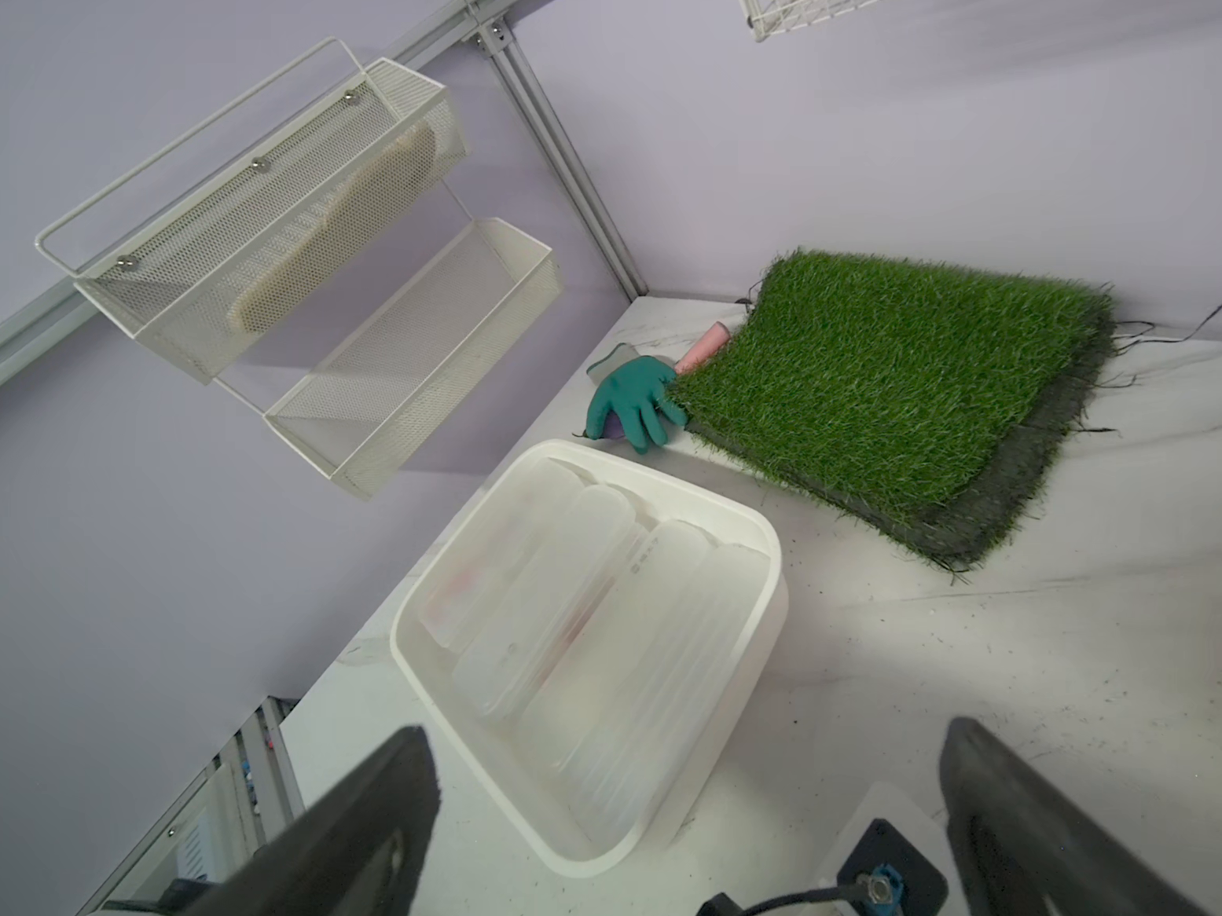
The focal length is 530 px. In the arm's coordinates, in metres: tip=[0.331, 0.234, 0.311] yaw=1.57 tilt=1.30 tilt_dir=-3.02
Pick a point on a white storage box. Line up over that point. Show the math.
White storage box: pixel (591, 615)
Where the gripper would land: (859, 899)
Error right in the image ≈ -0.208 m
Error up in the image ≈ 0.211 m
Image right, in the arm's axes = (cos(yaw), sin(yaw)) = (cos(1.57), sin(1.57)) = (0.001, 1.000)
Image up, in the arm's axes = (-sin(yaw), cos(yaw)) = (-1.000, 0.001)
Move = error right × image right + error up × image up = -0.208 × (0.001, 1.000) + 0.211 × (-1.000, 0.001) = (-0.211, -0.208) m
Goal = tip + move = (0.331, 0.234) + (-0.211, -0.208) = (0.120, 0.026) m
Distance to move = √((-0.211)² + (-0.208)²) = 0.296 m
Lined up before moving (within 0.02 m)? 0.296 ≥ 0.02, so no
